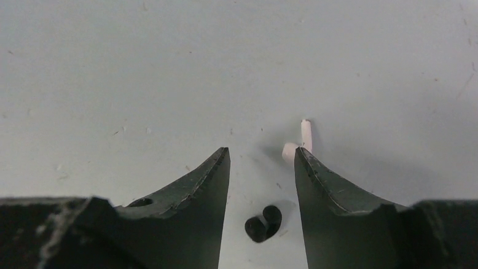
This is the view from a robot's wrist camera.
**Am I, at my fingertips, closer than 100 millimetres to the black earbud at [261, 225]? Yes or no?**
Yes.

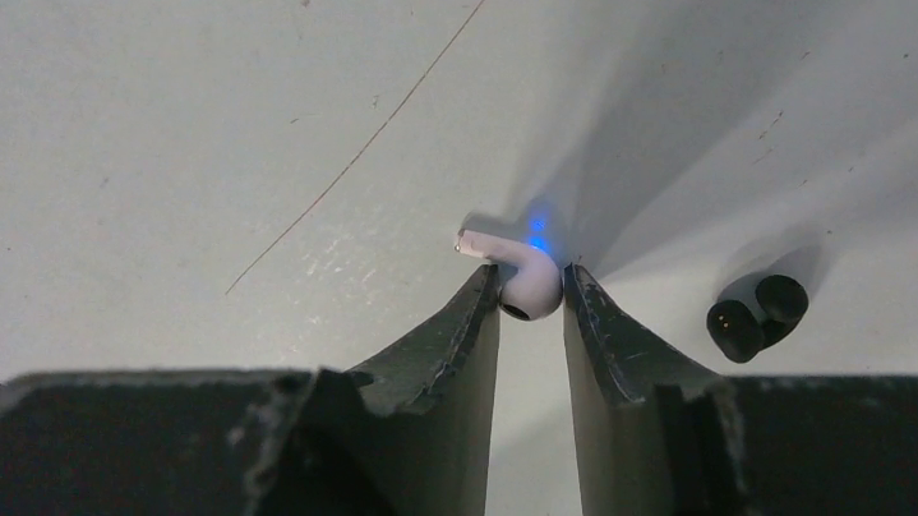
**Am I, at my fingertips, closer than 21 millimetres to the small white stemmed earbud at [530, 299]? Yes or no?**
Yes.

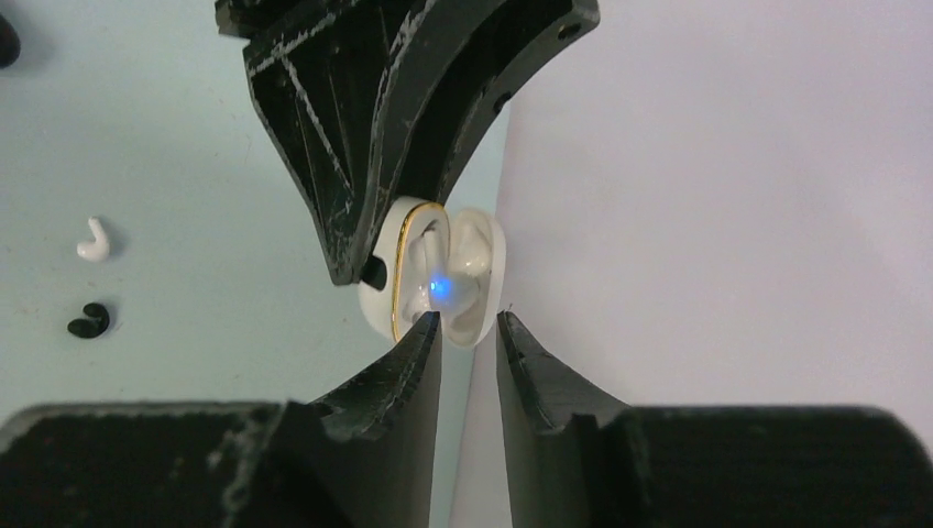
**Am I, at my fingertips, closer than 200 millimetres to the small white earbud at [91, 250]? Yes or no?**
No.

